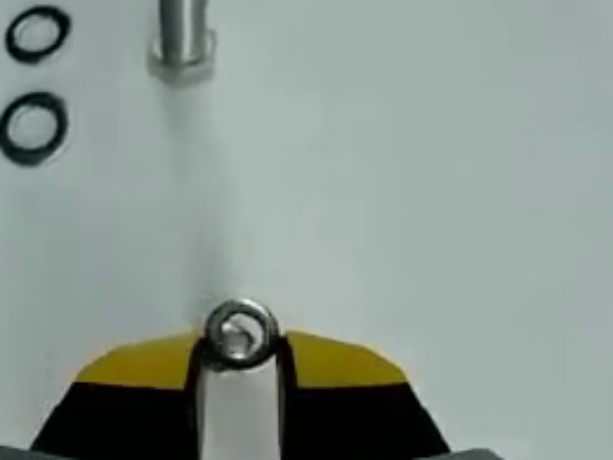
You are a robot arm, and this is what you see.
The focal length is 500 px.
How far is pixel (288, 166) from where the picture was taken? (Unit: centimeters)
21.4 cm
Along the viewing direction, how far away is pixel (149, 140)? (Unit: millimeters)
204 mm
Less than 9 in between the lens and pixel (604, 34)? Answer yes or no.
no
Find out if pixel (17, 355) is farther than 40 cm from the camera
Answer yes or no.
no
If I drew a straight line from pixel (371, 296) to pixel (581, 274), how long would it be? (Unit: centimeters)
11.8 cm
